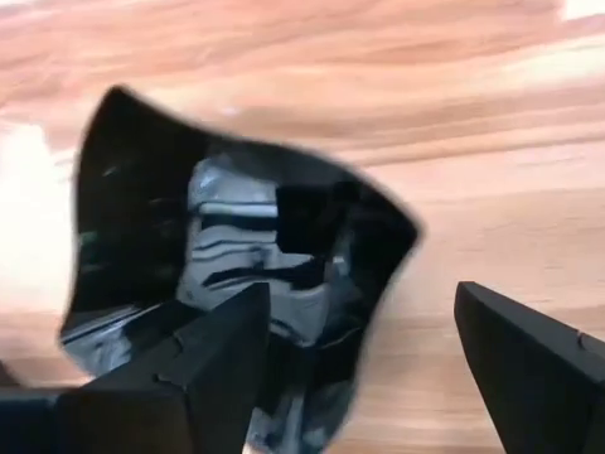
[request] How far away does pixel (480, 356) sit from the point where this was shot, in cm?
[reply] 8.9 cm or so.
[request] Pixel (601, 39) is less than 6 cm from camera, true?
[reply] no
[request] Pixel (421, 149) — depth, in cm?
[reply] It's roughly 11.7 cm from the lens.
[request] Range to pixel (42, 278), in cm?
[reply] It's about 17.3 cm away.
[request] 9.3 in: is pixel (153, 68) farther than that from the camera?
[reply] no
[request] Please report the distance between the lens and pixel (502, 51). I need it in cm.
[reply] Approximately 10.5 cm.
